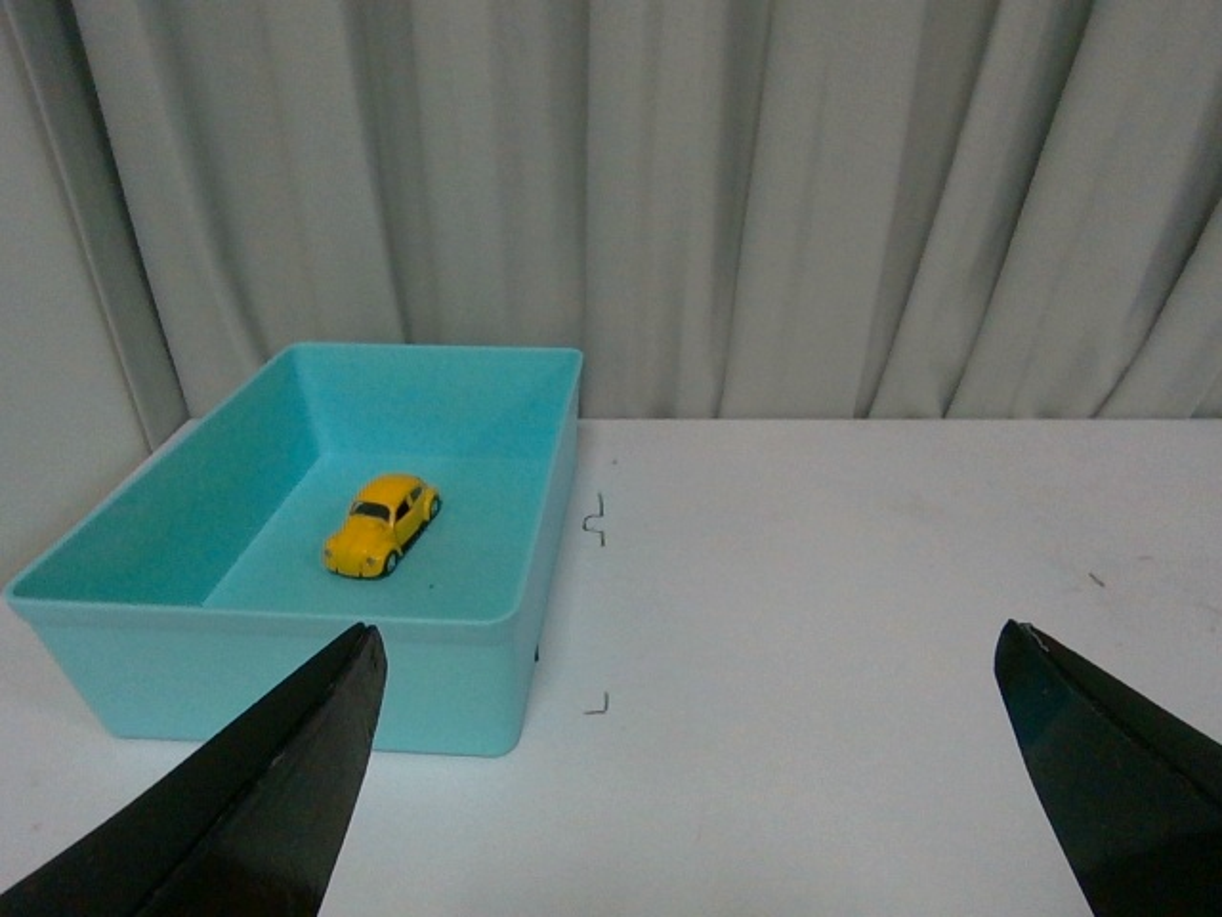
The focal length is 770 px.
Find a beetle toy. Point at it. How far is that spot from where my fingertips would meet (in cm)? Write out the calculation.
Where the fingertips would meet: pixel (677, 630), depth ≈ 10.2 cm
Beetle toy: pixel (380, 524), depth ≈ 49.6 cm
Ahead = object depth − fingertip depth = 49.6 − 10.2 = 39.4 cm
Right of the fingertips ≈ -15.8 cm
Down from the fingertips ≈ 1.4 cm
Distance = √(ahead² + right² + down²) = √(39.4² + (-15.8)² + 1.4²) = 42.5 cm
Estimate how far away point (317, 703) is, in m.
0.08
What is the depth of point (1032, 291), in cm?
60.4
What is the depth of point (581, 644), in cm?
46.2
